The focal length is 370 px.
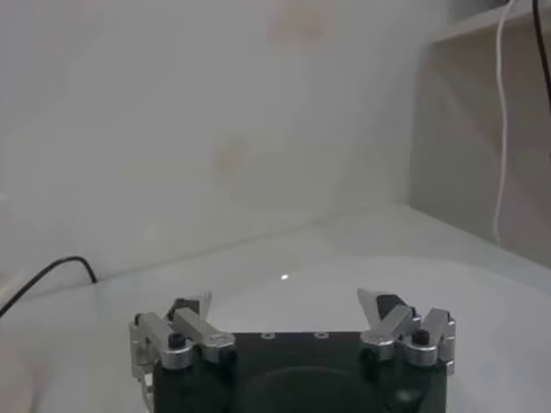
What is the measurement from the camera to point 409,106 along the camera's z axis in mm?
617

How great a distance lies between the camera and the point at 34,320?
49.4 centimetres

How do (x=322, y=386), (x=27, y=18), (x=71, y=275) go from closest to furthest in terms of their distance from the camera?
(x=322, y=386)
(x=27, y=18)
(x=71, y=275)

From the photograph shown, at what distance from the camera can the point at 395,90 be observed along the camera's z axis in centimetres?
60.7

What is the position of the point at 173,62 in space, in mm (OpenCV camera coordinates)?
(-147, -207, 530)

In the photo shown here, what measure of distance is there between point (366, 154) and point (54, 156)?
0.485m

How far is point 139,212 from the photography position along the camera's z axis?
571mm

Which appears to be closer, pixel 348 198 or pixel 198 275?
pixel 198 275

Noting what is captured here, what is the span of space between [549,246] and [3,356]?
860 mm

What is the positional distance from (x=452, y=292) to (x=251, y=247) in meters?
0.317

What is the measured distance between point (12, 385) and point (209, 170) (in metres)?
0.367

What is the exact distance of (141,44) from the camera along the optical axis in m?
0.517

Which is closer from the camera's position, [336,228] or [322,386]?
[322,386]

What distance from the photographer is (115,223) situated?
568mm

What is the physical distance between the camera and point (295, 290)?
38.9cm

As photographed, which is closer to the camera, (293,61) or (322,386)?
(322,386)

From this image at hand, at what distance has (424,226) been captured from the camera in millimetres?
530

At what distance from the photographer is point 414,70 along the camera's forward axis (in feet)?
1.985

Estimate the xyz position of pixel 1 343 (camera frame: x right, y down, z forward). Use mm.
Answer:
(-228, 114, 299)

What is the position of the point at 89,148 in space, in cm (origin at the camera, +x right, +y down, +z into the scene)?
(-27.5, -8.5, 53.9)

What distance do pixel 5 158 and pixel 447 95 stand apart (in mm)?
698

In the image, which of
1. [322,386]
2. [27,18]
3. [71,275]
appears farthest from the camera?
[71,275]

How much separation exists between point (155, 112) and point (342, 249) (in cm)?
33.5
